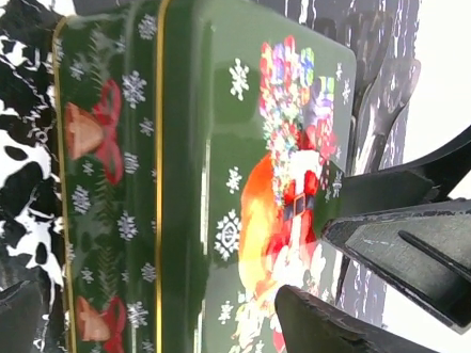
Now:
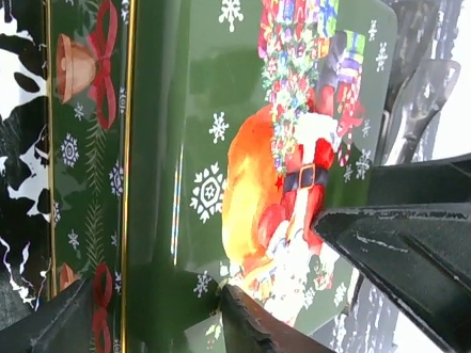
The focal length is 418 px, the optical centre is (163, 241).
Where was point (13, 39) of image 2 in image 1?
[1, 118]
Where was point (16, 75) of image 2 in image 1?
[6, 148]
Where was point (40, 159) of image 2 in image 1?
[34, 217]
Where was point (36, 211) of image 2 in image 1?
[35, 263]
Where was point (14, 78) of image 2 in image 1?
[4, 151]
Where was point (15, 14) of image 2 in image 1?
[1, 96]
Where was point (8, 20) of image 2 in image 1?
out of view
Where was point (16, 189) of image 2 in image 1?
[15, 247]
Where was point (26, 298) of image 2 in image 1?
hidden
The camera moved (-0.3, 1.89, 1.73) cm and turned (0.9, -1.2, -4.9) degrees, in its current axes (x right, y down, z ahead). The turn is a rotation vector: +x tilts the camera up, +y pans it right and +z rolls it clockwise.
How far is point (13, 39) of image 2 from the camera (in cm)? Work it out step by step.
Same point in image 1: (1, 118)
Lens distortion: small
With the camera's turn undone = (1, 118) rotated by (-0.9, 1.2, 4.9) degrees = (22, 113)
Shift in y = 113 - 39 = 74 px
Pixels from centre = 113 - 241 = -128 px
Depth = (focal length * move down - pixels from centre * move ahead) / shift = (418 * 1.89 - (-128) * 1.73) / 74 = (790.02 - (-221.44)) / 74 = 1011.46 / 74 = 13.7 cm
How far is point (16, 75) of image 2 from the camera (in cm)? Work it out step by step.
Same point in image 1: (6, 148)
Lens distortion: small
With the camera's turn undone = (6, 148) rotated by (-0.9, 1.2, 4.9) degrees = (25, 143)
Shift in y = 143 - 75 = 68 px
Pixels from centre = 143 - 241 = -98 px
Depth = (focal length * move down - pixels from centre * move ahead) / shift = (418 * 1.89 - (-98) * 1.73) / 68 = (790.02 - (-169.54)) / 68 = 959.56 / 68 = 14.1 cm
